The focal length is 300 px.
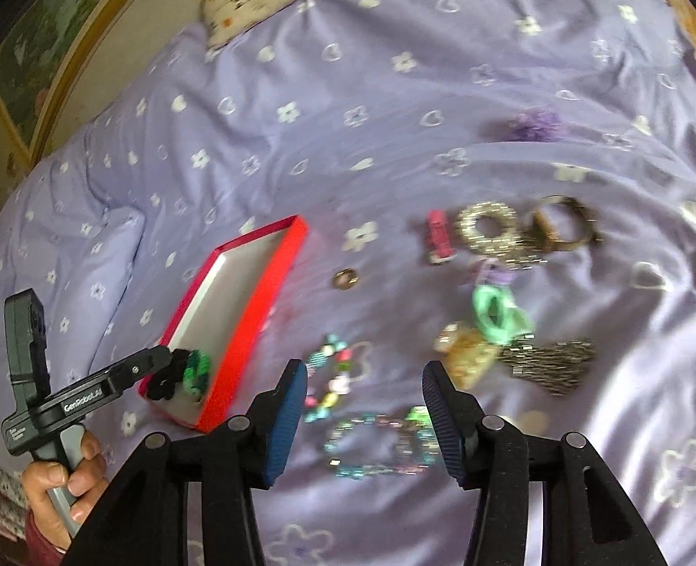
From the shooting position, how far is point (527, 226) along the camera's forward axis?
0.221 m

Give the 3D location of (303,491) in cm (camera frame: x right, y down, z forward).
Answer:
(-3.2, 13.9, 16.1)

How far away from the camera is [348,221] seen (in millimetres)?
356

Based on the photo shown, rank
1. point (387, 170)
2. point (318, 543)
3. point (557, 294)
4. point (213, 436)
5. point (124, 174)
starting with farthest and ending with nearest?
point (124, 174), point (387, 170), point (557, 294), point (318, 543), point (213, 436)

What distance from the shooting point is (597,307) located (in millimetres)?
149

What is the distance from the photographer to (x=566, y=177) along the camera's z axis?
22.1 cm

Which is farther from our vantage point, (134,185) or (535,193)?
(134,185)

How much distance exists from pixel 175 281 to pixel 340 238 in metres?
0.393

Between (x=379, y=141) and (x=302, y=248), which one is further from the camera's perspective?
(x=379, y=141)

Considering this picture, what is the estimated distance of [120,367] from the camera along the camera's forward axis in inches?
6.54

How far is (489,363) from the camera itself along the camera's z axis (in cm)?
16.1

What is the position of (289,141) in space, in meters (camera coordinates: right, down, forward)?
(-0.119, -0.284, 0.541)

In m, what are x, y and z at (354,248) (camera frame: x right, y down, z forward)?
(0.007, -0.038, 0.320)

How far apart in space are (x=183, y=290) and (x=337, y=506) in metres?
0.468

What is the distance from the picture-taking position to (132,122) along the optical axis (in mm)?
539

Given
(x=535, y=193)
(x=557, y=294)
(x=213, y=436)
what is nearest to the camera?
(x=213, y=436)

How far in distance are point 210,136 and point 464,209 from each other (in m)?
0.573

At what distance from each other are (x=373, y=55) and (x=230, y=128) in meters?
0.330

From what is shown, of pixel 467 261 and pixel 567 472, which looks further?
pixel 467 261

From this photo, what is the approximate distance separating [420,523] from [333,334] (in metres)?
0.172

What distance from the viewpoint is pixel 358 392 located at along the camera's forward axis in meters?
0.204

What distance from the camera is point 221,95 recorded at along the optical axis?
494 millimetres

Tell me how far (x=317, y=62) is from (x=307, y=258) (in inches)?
16.48
